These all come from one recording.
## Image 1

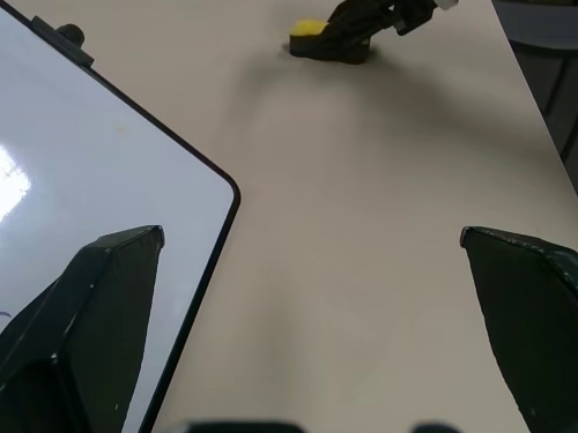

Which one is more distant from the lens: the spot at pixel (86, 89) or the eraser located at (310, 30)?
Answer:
The eraser located at (310, 30).
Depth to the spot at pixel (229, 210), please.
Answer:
About 0.264 meters.
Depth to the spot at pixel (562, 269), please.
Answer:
About 0.073 meters.
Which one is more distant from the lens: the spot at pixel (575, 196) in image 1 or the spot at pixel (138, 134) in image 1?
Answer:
The spot at pixel (575, 196) in image 1.
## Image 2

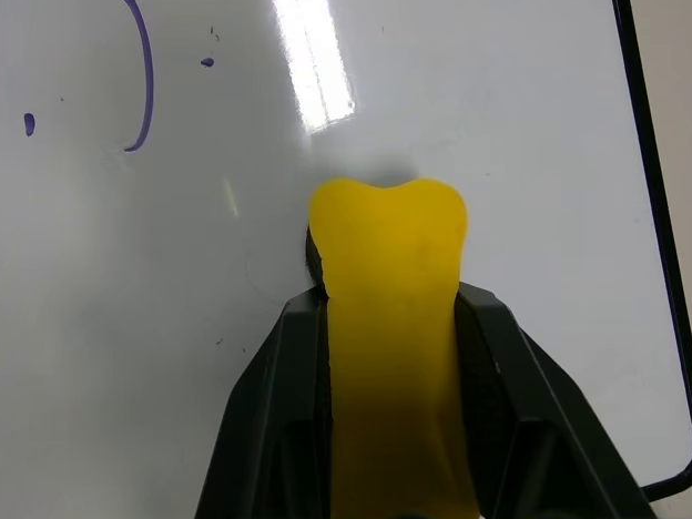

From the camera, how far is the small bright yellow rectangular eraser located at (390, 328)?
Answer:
About 0.082 meters.
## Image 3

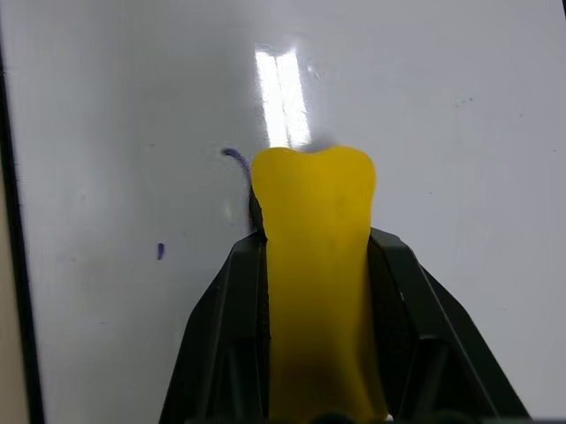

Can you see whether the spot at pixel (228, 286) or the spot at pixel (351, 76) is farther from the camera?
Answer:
The spot at pixel (351, 76).
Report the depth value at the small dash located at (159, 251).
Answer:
About 0.109 meters.
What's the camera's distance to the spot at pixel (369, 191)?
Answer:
About 0.088 meters.
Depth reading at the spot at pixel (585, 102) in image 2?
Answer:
About 0.108 meters.
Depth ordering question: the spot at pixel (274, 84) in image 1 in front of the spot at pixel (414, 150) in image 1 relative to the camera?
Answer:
Nope.
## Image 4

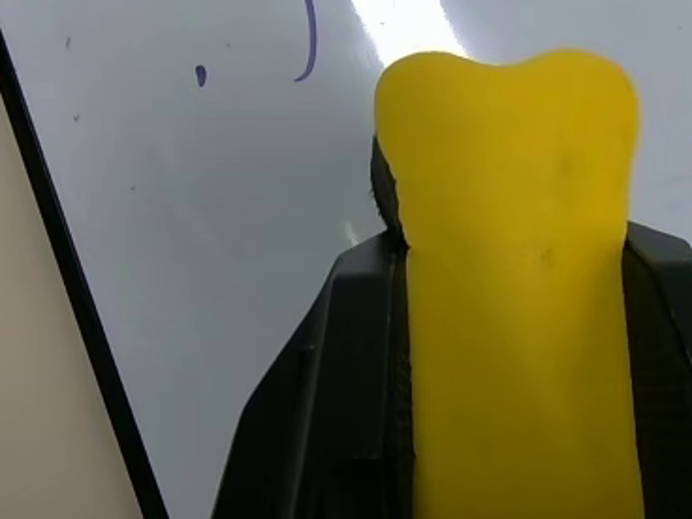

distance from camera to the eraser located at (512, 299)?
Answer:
About 0.079 meters.
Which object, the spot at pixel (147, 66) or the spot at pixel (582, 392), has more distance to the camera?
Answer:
The spot at pixel (147, 66).
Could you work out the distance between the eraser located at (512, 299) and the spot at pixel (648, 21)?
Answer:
About 0.134 meters.
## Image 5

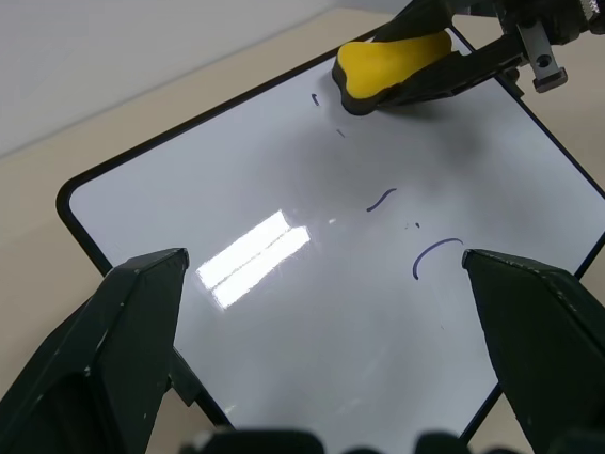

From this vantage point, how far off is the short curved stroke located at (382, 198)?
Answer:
About 0.219 meters.
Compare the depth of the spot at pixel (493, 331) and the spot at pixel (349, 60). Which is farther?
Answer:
The spot at pixel (349, 60).
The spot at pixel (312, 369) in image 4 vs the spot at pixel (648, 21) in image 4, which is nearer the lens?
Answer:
The spot at pixel (312, 369) in image 4.
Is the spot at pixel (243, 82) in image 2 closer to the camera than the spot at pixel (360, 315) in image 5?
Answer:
Yep.
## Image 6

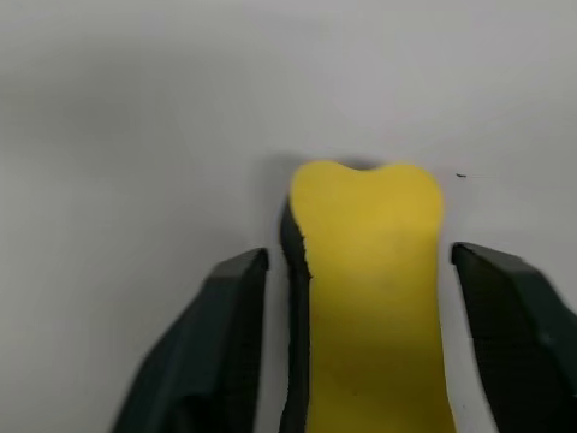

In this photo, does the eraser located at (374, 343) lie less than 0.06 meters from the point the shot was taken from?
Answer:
Nope.
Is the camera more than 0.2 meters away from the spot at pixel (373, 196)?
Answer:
Nope.
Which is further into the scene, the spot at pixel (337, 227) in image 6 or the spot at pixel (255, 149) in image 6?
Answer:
The spot at pixel (255, 149) in image 6.
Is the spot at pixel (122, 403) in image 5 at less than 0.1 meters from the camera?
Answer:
Yep.
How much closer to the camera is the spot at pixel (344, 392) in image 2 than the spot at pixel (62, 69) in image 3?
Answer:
0.027 meters.
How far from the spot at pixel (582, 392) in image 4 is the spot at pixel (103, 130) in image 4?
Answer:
About 0.145 meters.
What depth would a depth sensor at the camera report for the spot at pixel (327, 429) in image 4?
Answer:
About 0.063 meters.
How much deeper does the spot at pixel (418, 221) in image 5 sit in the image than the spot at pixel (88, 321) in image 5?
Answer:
About 0.156 meters.
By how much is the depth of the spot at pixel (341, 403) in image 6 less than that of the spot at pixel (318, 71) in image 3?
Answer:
0.031 meters.
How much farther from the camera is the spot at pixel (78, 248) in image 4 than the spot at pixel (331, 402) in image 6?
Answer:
0.096 meters.
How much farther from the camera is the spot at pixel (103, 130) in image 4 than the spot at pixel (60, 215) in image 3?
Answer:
0.081 meters.
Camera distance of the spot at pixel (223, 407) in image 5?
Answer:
About 0.153 meters.
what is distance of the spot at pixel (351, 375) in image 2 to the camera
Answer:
About 0.079 meters.
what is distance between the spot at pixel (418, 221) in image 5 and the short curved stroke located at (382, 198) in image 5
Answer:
About 0.023 meters.
